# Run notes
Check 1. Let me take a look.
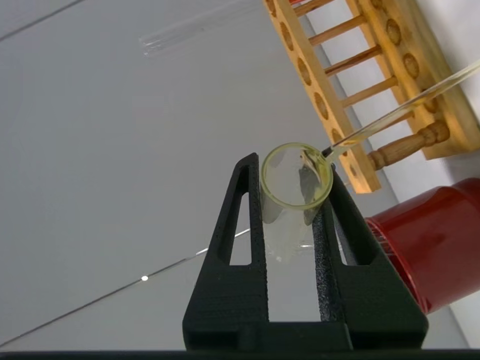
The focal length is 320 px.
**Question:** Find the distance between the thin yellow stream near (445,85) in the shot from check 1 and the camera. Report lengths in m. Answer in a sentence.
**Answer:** The depth of the thin yellow stream near (445,85) in the shot from check 1 is 0.212 meters.

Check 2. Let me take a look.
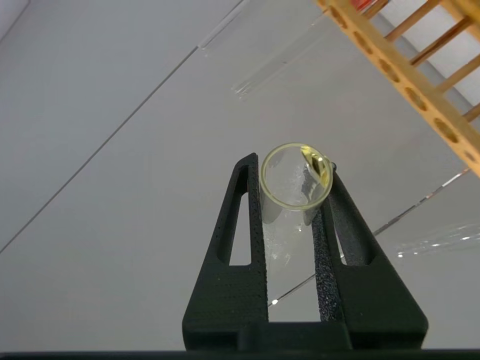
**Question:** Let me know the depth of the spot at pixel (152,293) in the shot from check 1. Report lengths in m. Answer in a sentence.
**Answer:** In camera coordinates, the spot at pixel (152,293) in the shot from check 1 has a depth of 0.443 meters.

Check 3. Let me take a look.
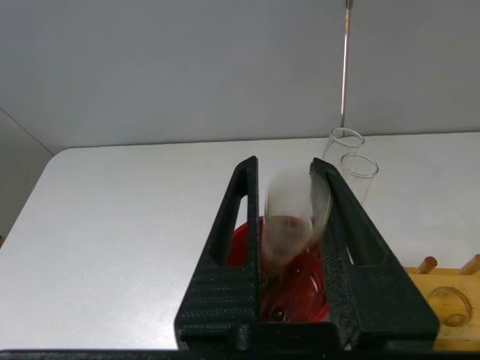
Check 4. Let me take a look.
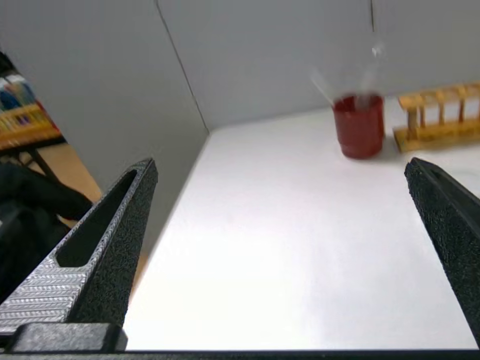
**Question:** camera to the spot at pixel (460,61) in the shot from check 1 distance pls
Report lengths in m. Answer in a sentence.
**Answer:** The spot at pixel (460,61) in the shot from check 1 is at a depth of 0.202 meters.

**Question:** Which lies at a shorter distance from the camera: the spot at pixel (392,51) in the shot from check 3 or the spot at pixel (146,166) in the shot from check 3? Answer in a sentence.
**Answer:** Between the spot at pixel (392,51) in the shot from check 3 and the spot at pixel (146,166) in the shot from check 3, the one more in the foreground is the spot at pixel (392,51) in the shot from check 3.

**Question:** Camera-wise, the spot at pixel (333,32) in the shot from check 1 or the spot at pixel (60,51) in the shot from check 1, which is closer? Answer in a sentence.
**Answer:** Of the spot at pixel (333,32) in the shot from check 1 and the spot at pixel (60,51) in the shot from check 1, nearest the camera position is the spot at pixel (333,32) in the shot from check 1.

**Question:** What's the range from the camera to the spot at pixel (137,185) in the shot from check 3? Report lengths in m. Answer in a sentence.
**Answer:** The camera's distance to the spot at pixel (137,185) in the shot from check 3 comes out to 0.403 meters.

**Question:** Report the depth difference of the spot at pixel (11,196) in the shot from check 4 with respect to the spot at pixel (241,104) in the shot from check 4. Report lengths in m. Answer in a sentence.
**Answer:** Behind the spot at pixel (241,104) in the shot from check 4, at a greater camera distance, sits the spot at pixel (11,196) in the shot from check 4, by 0.550 meters.

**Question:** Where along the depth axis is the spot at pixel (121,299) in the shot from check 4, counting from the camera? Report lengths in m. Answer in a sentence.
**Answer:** Measured from the camera, the spot at pixel (121,299) in the shot from check 4 is 0.090 meters away.

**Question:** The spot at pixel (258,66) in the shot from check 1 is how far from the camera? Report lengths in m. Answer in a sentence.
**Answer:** The spot at pixel (258,66) in the shot from check 1 appears at a camera distance of 0.444 meters.

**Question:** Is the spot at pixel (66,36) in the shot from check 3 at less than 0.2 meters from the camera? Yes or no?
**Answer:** No

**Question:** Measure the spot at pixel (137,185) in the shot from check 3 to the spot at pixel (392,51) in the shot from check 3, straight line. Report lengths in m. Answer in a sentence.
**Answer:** The estimated distance from the spot at pixel (392,51) in the shot from check 3 to the spot at pixel (137,185) in the shot from check 3 is 0.313 meters.

